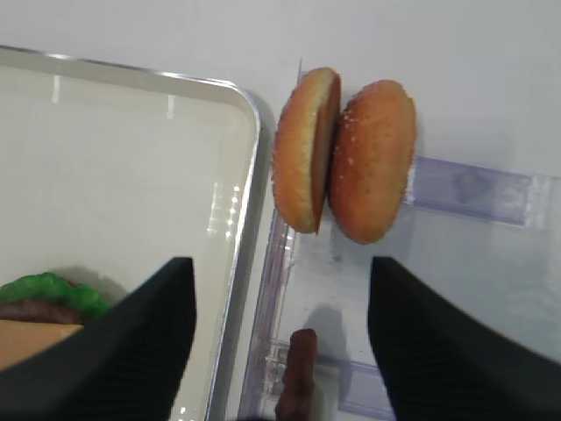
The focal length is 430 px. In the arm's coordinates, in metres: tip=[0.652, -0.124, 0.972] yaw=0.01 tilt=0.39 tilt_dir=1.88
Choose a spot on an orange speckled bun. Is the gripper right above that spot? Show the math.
Orange speckled bun: at (377, 133)
Where the gripper would land: (311, 231)
Error right in the picture ≈ 0.036 m
Error up in the picture ≈ 0.055 m
Picture right, in the arm's axes = (cos(yaw), sin(yaw)) = (cos(0.01), sin(0.01)) = (1.000, 0.010)
Picture up, in the arm's axes = (-sin(yaw), cos(yaw)) = (-0.010, 1.000)
Move = error right × picture right + error up × picture up = 0.036 × (1.000, 0.010) + 0.055 × (-0.010, 1.000) = (0.035, 0.055) m
New position = tip + move = (0.652, -0.124) + (0.035, 0.055) = (0.687, -0.069) m
Distance to move = √(0.035² + 0.055²) = 0.065 m
Lined up (within 0.02 m)? 0.065 ≥ 0.02, so no
